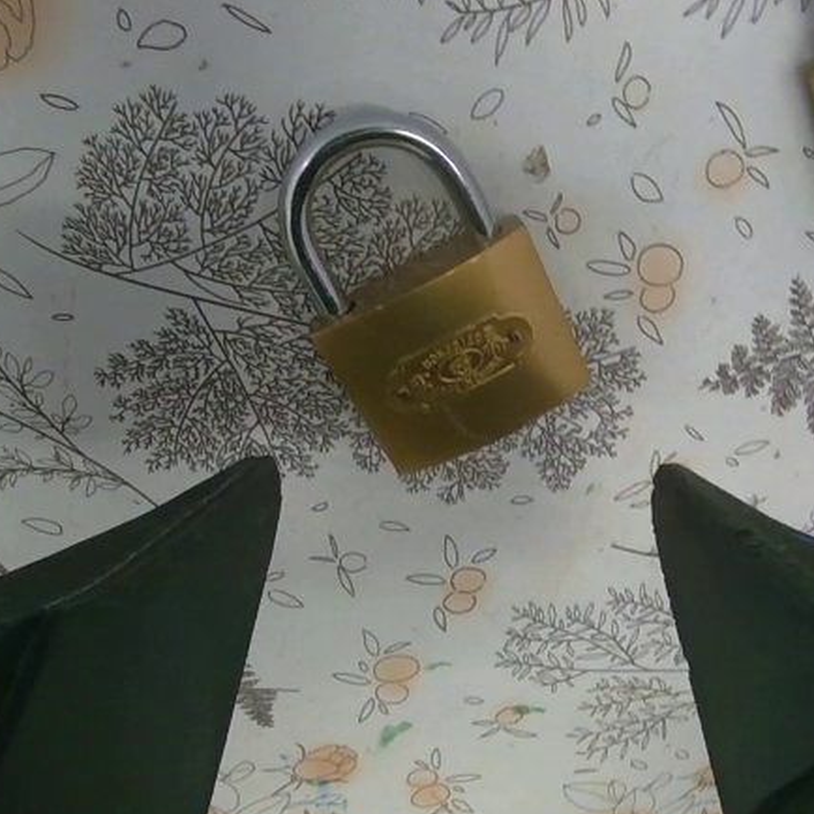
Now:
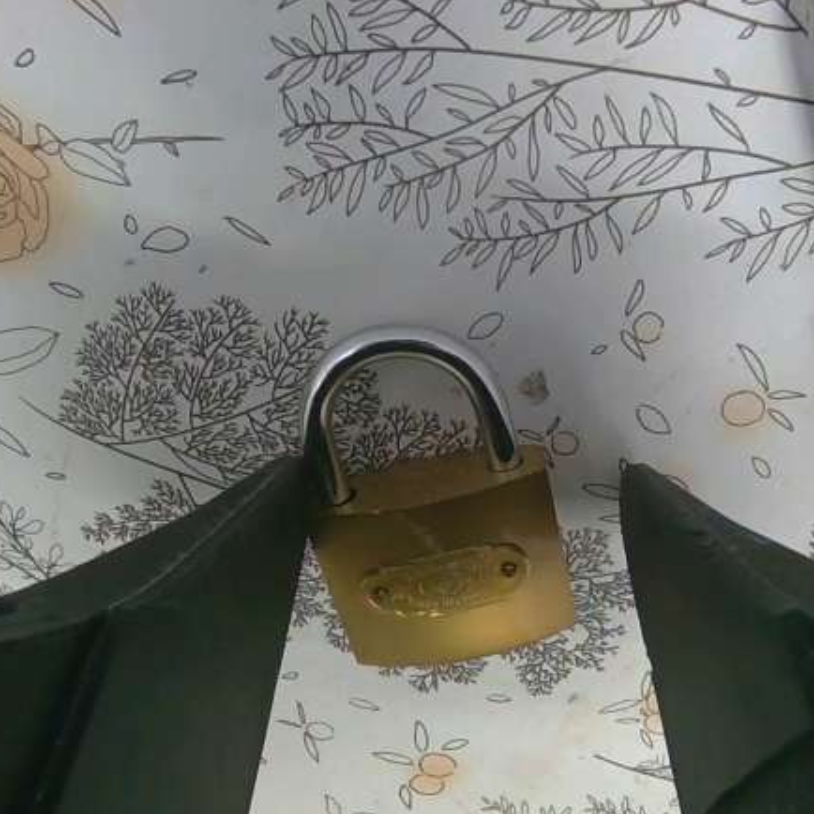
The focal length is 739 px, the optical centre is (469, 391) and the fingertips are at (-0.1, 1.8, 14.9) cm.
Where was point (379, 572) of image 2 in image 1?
[398, 366]
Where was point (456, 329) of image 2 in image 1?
[458, 109]
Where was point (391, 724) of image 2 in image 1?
[421, 544]
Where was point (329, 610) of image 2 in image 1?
[354, 429]
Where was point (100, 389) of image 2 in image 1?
[104, 212]
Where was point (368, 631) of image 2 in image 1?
[396, 436]
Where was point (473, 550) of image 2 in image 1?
[479, 324]
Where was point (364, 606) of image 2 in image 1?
[390, 410]
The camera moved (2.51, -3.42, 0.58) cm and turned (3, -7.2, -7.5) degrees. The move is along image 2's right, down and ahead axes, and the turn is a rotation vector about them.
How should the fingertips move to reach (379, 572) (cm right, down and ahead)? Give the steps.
Same point in image 1: (398, 366)
Lens distortion: small
Corrected for the turn = (398, 366) rotated by (-3, 7.2, 7.5) degrees = (492, 402)
Shift in y = 402 − 572 = -170 px
Pixels from centre = 402 − 391 = 11 px
Depth = (focal length × move down − pixels from centre × move ahead) / shift = (739 × (-3.42) − 11 × 0.58) / (-170) = (-2527.38 − 6.38) / (-170) = -2533.76 / (-170) = 14.9 cm
Right of the camera = (x − centre x) × depth / focal length = (379 − 469) × 14.9 / 739 = -1.8 cm
Down from the camera = (y − centre y) × depth / focal length = (572 − 391) × 14.9 / 739 = 3.6 cm
From the fingertips = (right, down, depth) − fingertips = (-1.8, 3.6, 14.9) − (-0.1, 1.8, 14.9) = (-1.7, 1.8, 0.0) cm
Between the fingers? maybe
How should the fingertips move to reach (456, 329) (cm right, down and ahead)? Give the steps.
Same point in image 1: (458, 109)
Lens distortion: small
Corrected for the turn = (458, 109) rotated by (-3, 7.2, 7.5) degrees = (585, 157)
Shift in y = 157 − 329 = -172 px
Pixels from centre = 157 − 391 = -234 px
Depth = (focal length × move down − pixels from centre × move ahead) / shift = (739 × (-3.42) − (-234) × 0.58) / (-172) = (-2527.38 − (-135.72)) / (-172) = -2391.66 / (-172) = 13.9 cm
Right of the camera = (x − centre x) × depth / focal length = (456 − 469) × 13.9 / 739 = -0.2 cm
Down from the camera = (y − centre y) × depth / focal length = (329 − 391) × 13.9 / 739 = -1.2 cm
From the fingertips = (right, down, depth) − fingertips = (-0.2, -1.2, 13.9) − (-0.1, 1.8, 14.9) = (-0.1, -3.0, -1.0) cm
Between the fingers? no
